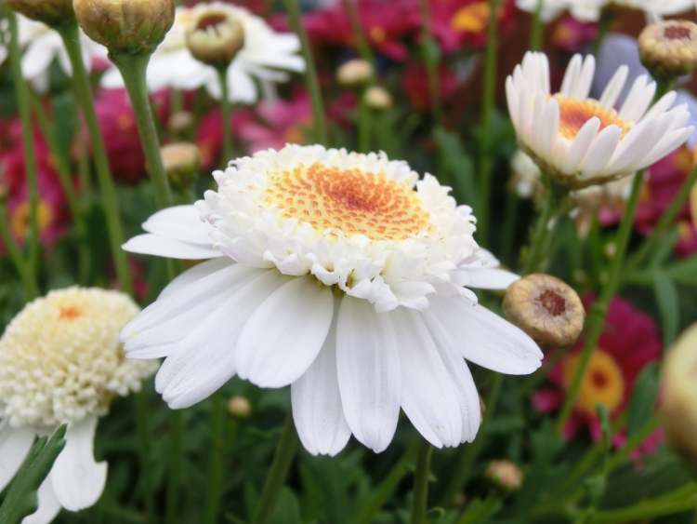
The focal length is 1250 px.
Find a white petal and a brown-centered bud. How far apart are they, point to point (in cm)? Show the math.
White petal: at (368, 373), depth ~ 13.4 cm
Brown-centered bud: at (545, 310), depth ~ 14.8 cm
Difference across the image ~ 2.2 cm
Depth difference = 14.8 - 13.4 = 1.4 cm
Straight-line distance = sqrt(difference across the image**2 + depth difference**2) = sqrt(2.2**2 + 1.4**2) = 2.6 cm
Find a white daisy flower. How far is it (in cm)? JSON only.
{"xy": [330, 298], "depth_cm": 13.8}
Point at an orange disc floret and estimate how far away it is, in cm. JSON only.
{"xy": [348, 202], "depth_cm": 14.5}
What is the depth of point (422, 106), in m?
0.301
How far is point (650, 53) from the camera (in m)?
0.165
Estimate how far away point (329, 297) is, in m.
0.138
